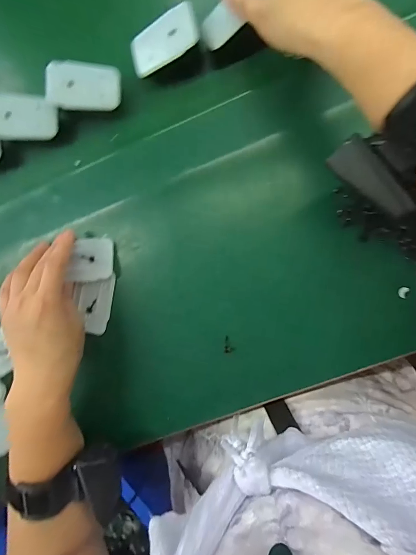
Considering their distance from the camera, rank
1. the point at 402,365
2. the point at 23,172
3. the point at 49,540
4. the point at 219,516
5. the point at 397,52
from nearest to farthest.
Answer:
1. the point at 397,52
2. the point at 219,516
3. the point at 49,540
4. the point at 23,172
5. the point at 402,365

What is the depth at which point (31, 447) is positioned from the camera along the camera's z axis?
277 mm

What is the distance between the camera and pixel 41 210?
0.359 m

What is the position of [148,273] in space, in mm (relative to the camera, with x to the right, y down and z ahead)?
(-66, -5, 355)

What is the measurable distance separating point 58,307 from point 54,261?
0.044m

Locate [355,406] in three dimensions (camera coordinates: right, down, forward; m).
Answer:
(0.154, 0.134, 0.334)

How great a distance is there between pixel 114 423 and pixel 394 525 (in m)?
0.254

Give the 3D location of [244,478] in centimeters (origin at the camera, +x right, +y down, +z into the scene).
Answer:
(2.8, 15.3, 24.4)

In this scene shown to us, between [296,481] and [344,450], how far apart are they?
0.169ft

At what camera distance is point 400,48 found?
0.202m

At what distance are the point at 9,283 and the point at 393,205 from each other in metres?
0.331

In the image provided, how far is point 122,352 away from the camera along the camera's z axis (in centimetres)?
34.7

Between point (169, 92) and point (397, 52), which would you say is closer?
point (397, 52)

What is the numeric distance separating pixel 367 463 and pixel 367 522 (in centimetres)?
5.2

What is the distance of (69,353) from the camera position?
283 millimetres

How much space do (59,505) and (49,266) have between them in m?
0.208

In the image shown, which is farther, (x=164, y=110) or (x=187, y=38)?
(x=164, y=110)

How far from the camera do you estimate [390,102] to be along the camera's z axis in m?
0.209

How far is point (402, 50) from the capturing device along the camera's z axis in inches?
7.93

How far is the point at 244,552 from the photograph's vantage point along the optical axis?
0.671 feet

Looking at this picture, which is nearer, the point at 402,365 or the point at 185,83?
the point at 185,83

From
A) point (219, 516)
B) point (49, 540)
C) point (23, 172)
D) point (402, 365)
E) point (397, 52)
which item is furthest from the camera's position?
point (402, 365)

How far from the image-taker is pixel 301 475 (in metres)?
0.223
